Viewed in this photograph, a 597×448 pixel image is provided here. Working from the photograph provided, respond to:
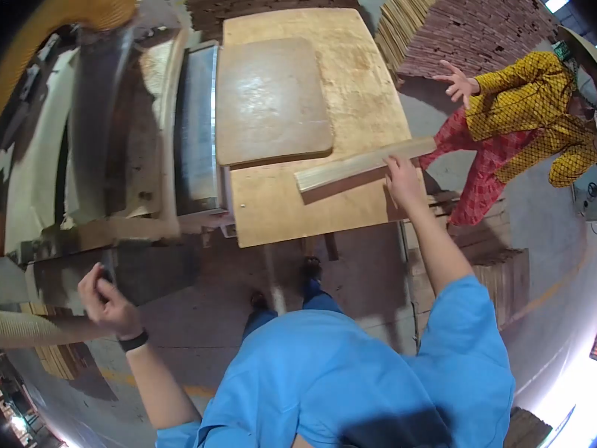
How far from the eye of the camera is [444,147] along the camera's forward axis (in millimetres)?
953

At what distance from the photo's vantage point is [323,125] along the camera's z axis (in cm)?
65.1

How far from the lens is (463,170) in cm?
145.8

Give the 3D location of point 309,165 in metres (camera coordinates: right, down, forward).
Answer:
(0.032, -0.176, 0.673)

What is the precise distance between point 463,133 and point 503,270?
3.663 ft

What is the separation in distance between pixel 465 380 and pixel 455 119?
1.030 m

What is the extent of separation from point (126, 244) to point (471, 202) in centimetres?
126.4

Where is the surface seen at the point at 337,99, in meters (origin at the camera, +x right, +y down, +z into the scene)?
(0.128, -0.420, 0.686)

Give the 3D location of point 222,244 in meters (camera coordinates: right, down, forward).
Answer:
(-0.479, 0.127, 1.393)

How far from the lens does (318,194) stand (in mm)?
651

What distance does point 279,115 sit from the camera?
0.645 m

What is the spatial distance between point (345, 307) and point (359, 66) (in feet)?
4.495

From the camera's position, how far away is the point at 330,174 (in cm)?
60.8

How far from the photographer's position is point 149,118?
0.486 m

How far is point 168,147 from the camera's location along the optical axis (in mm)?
530

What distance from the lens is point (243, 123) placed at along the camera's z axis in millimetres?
643

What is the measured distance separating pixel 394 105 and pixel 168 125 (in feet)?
2.407

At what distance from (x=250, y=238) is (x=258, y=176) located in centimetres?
18.2
